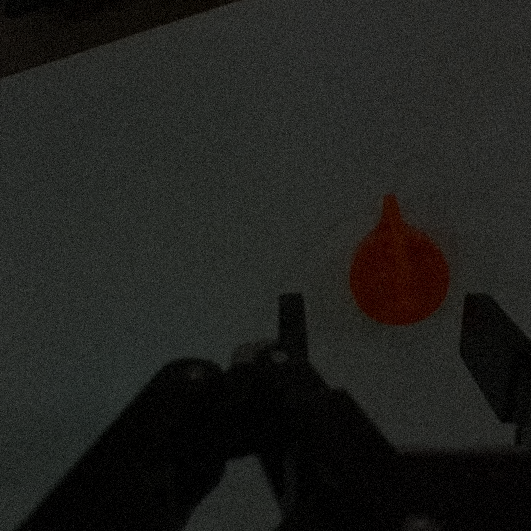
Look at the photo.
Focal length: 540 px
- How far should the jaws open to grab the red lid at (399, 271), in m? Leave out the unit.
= 0.040
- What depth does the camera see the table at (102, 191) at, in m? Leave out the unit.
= 0.244
